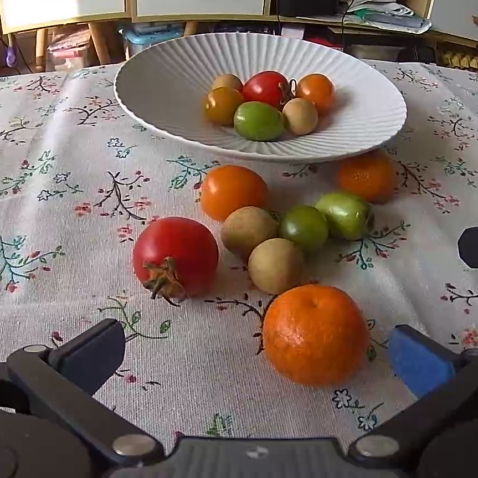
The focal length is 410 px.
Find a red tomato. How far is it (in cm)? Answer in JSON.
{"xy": [175, 256], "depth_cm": 17.2}
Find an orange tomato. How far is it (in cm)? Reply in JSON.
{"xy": [234, 191], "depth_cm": 21.7}
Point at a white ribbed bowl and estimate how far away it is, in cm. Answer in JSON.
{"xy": [170, 72], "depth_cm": 30.8}
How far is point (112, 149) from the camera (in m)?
0.265
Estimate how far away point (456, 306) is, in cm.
19.5
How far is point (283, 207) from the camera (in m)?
0.244
